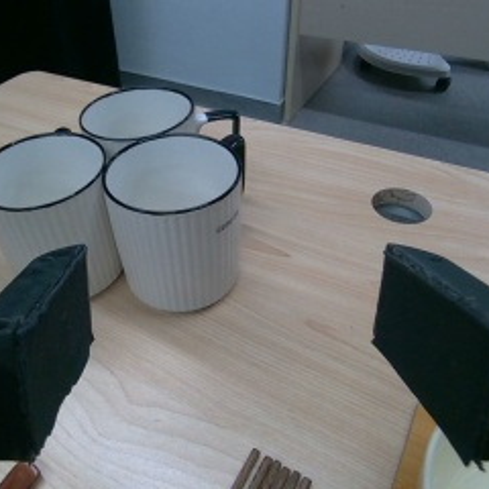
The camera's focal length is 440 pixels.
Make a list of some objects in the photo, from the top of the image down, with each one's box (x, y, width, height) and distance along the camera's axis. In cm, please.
office chair base: [357, 45, 93, 47], 172.3 cm
white ribbed mug: [79, 88, 161, 71], 36.2 cm
white ribbed mug: [104, 134, 140, 178], 31.8 cm
wooden tray: [393, 405, 43, 84], 24.3 cm

